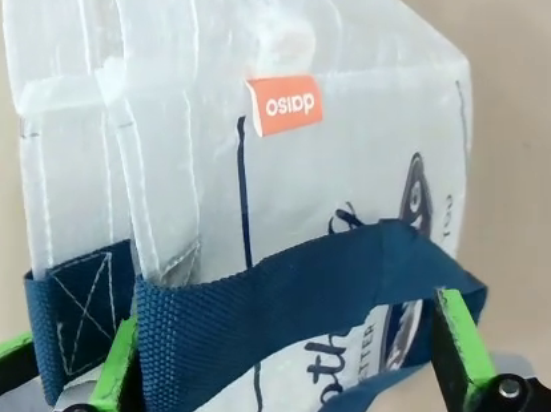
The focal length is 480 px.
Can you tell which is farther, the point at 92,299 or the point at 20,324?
the point at 20,324

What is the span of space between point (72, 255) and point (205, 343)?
0.040 m

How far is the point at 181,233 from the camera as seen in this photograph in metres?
0.119

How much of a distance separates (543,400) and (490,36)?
291mm

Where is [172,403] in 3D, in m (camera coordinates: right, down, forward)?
(-0.023, 0.046, 0.105)

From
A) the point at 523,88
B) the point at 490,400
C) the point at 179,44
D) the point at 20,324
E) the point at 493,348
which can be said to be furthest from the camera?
the point at 20,324

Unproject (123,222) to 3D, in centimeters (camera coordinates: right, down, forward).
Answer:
(-4.0, 0.5, 12.4)

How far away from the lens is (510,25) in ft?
0.984

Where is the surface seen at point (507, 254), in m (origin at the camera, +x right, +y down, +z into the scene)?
(0.182, 0.039, 0.348)

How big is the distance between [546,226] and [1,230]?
0.599 meters

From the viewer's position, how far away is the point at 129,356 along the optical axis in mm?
114

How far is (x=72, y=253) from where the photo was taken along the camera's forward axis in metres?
0.114

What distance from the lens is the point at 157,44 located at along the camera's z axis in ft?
0.337

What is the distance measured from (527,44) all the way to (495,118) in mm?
60

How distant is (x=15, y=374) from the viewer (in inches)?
6.88

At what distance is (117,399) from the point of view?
96mm

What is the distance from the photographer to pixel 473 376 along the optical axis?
0.095 meters

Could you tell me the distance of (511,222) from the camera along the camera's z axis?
0.341 meters

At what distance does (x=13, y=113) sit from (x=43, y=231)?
1.502 feet

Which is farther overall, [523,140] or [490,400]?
[523,140]

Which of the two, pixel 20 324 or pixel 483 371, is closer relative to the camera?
pixel 483 371

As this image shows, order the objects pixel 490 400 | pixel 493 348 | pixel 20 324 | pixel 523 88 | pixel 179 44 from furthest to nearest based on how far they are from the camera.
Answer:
pixel 20 324 → pixel 493 348 → pixel 523 88 → pixel 179 44 → pixel 490 400

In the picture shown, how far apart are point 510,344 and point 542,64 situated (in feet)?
0.747
